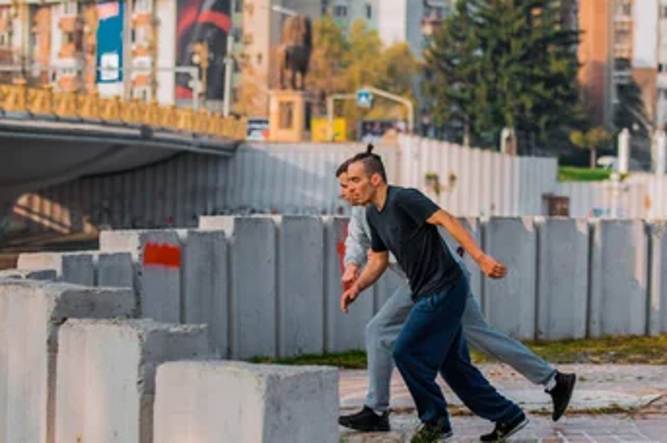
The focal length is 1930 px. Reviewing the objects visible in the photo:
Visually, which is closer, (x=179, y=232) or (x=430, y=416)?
(x=430, y=416)

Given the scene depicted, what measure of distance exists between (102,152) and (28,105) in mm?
12028

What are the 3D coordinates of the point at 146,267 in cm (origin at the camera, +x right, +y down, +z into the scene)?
(-155, 38, 1604)

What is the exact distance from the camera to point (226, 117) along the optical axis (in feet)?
262

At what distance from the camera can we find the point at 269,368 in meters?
6.25

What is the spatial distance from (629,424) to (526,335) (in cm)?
709

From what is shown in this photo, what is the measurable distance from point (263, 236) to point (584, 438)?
641cm

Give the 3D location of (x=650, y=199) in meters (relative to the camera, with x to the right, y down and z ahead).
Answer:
(13.15, -0.93, 79.54)

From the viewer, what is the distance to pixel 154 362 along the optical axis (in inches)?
268

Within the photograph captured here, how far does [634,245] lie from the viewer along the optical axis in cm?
2013

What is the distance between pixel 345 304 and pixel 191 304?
583cm

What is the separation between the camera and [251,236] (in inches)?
690

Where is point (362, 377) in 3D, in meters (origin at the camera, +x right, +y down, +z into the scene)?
(0.24, 1.30, 15.99)

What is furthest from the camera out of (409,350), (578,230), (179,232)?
(578,230)

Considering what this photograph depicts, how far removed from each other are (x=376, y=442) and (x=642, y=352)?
7338mm

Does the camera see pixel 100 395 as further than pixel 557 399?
No

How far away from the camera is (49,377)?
762 centimetres

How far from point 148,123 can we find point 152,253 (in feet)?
170

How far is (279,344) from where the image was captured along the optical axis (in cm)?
1777

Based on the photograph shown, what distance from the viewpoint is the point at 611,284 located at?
20073mm

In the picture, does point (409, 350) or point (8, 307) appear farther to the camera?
point (409, 350)

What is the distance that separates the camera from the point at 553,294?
19.8m

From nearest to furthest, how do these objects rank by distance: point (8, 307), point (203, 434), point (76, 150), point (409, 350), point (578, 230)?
point (203, 434) < point (8, 307) < point (409, 350) < point (578, 230) < point (76, 150)
